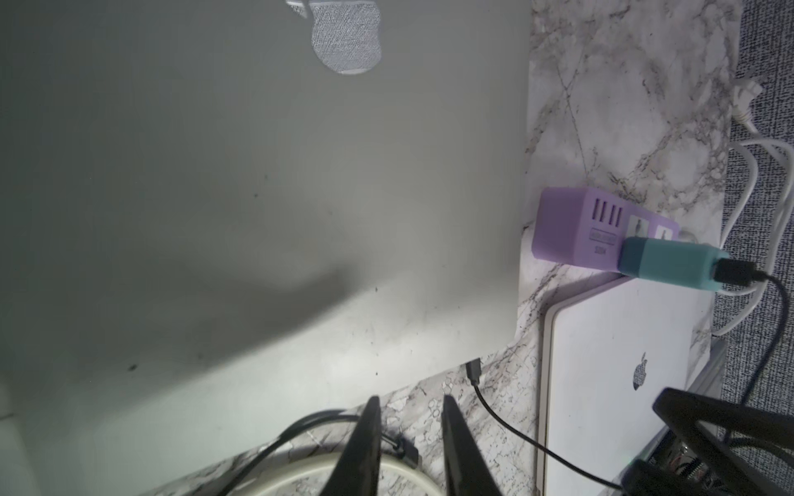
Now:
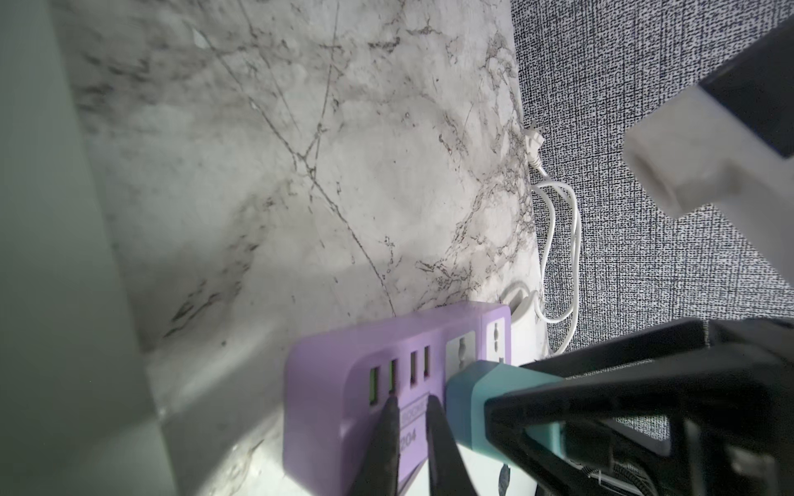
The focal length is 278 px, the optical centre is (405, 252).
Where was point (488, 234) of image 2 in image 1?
[668, 174]
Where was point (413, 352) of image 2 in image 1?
[614, 205]
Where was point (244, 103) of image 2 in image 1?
[551, 58]
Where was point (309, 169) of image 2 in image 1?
[567, 95]
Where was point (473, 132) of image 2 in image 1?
[673, 78]
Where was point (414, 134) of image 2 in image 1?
[625, 78]
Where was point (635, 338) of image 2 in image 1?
moved
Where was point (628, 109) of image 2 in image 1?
out of view
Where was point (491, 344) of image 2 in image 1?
[660, 242]
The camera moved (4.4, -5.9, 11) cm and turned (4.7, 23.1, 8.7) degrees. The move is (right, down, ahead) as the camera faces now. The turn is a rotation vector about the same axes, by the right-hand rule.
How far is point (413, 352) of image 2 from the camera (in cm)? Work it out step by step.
Same point in image 1: (614, 205)
Lens distortion: small
Corrected for the turn = (614, 205) rotated by (-4.7, -23.1, -8.7) degrees = (467, 217)
Shift in y = 217 - 352 = -135 px
Pixels from centre = 217 - 252 = -35 px
Depth = (focal length * move down - pixels from centre * move ahead) / shift = (278 * (-5.9) - (-35) * 11) / (-135) = (-1640.2 - (-385)) / (-135) = -1255.2 / (-135) = 9.3 cm
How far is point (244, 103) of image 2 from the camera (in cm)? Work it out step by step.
Same point in image 1: (551, 58)
Lens distortion: small, but non-square pixels can throw off triangulation
Depth ~ 7.9 cm
